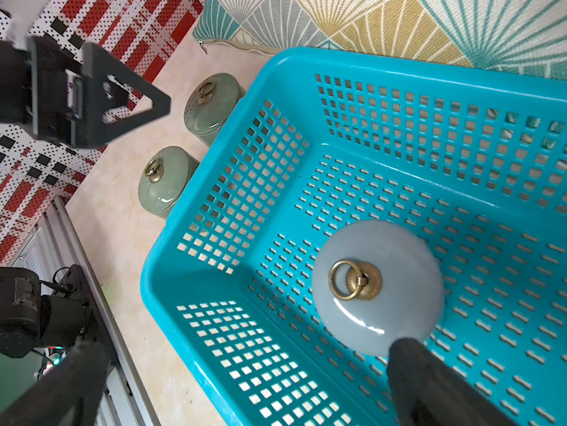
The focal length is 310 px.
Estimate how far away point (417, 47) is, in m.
0.227
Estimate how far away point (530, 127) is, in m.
0.194
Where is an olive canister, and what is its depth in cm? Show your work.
Position in the image: (214, 98)
Opposite edges: (192, 133), (230, 75)
Size in the image = √((230 - 192)² + (133 - 75)²) = 69 px
Actual size ≈ 7.9 cm
Distance from the camera = focal length · actual size / size in the image = 310 · 7.9 / 69 = 35.5 cm
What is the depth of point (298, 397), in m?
0.233
